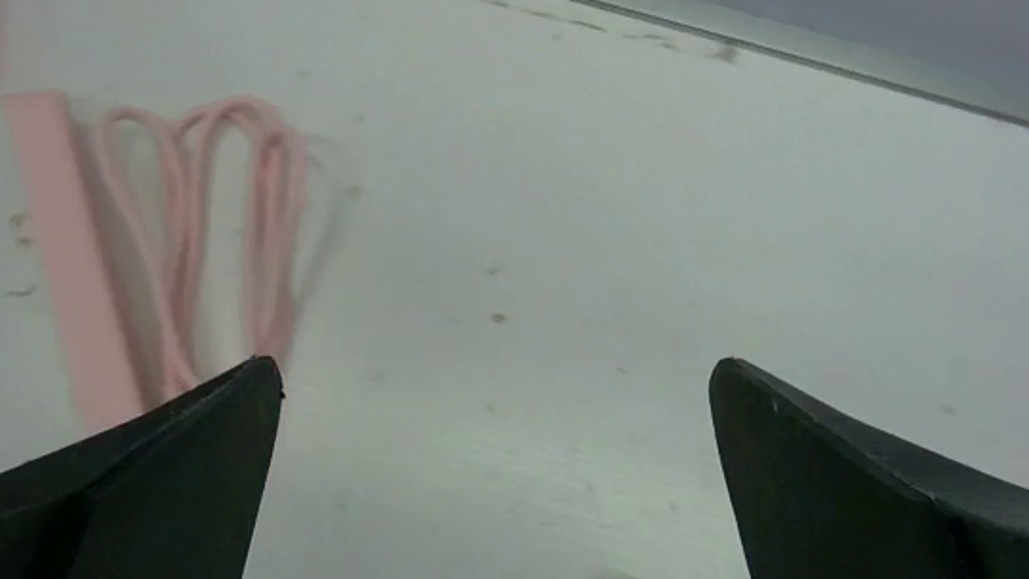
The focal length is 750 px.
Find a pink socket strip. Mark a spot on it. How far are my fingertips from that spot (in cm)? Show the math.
Where the fingertips would meet: at (494, 378), depth ≈ 14.9 cm
Pink socket strip: at (90, 328), depth ≈ 34.7 cm
Forward = object depth - fingertip depth = 34.7 - 14.9 = 19.8 cm
Right of the fingertips ≈ -19.0 cm
Down from the fingertips ≈ 0.1 cm
Total distance = sqrt(forward^2 + right^2 + down^2) = sqrt(19.8^2 + (-19.0)^2 + 0.1^2) = 27.4 cm
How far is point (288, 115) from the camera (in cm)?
43.3
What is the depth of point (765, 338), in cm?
40.9
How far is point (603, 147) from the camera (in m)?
0.44
